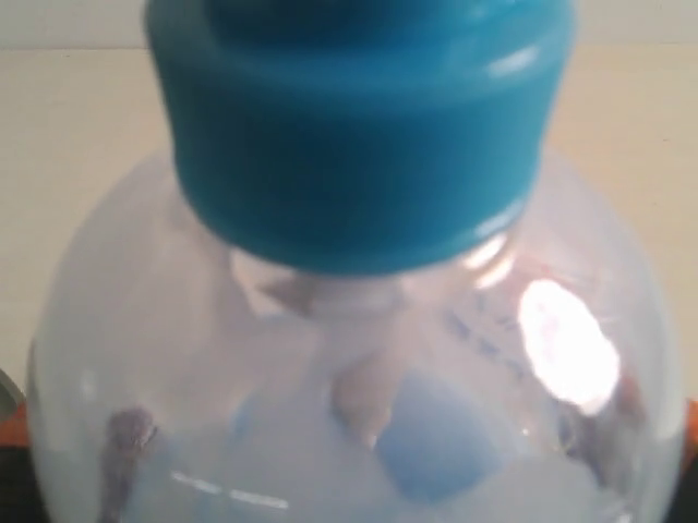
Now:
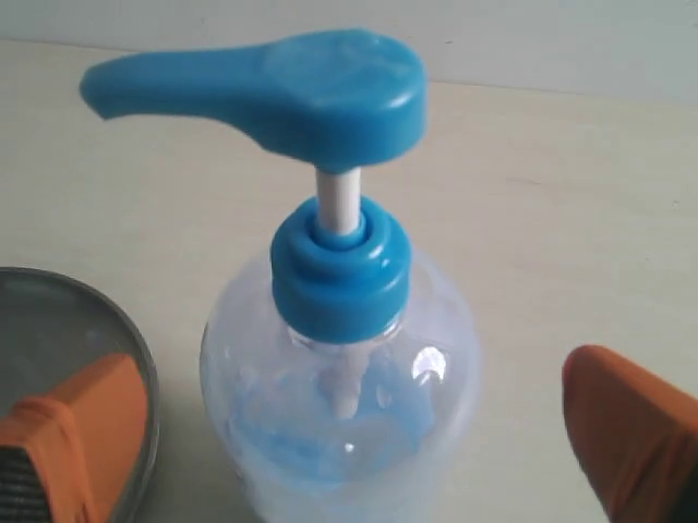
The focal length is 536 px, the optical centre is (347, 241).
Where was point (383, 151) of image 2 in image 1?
moved
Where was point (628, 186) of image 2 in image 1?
[612, 129]
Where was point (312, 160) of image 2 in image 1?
moved
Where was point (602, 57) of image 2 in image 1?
out of view
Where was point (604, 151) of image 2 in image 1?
[575, 96]
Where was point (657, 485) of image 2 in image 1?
on the gripper
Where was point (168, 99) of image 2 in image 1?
moved
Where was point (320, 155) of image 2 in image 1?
moved
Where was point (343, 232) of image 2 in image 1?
out of view
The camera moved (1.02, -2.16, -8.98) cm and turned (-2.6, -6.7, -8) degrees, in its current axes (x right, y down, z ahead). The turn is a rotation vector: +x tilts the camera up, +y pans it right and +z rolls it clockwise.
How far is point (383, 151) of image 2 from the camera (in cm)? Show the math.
Match in image 1: it moved, so can't triangulate
Depth ≈ 9.2 cm
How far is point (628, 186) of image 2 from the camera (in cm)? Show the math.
Match in image 1: (612, 129)
Lens distortion: small
Corrected for the turn = (612, 129) rotated by (2.6, 6.7, 8) degrees = (714, 140)
Shift in x = 714 - 628 = 86 px
Pixels from centre = 714 - 347 = 367 px
Depth = (focal length × move right - pixels from centre × move ahead) / shift = (536 × 1.02 - 367 × (-8.98)) / 86 = (546.72 - (-3295.66)) / 86 = 3842.38 / 86 = 44.7 cm
